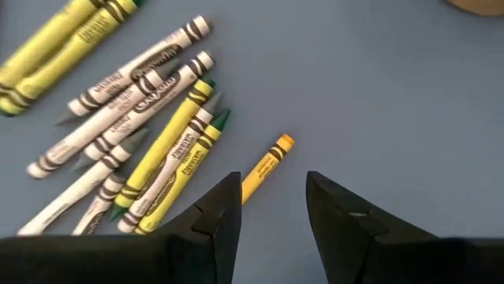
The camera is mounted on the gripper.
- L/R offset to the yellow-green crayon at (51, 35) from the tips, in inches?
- My estimate is 4.1 inches to the left.
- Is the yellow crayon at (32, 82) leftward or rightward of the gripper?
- Easy: left.
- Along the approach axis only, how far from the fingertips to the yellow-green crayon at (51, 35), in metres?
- About 0.031 metres.
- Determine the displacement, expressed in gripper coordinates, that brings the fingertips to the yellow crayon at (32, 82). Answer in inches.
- Shift 4.5 inches to the left, 1.5 inches up and 1.0 inches forward.
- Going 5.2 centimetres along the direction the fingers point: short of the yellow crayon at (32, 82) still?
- Nope
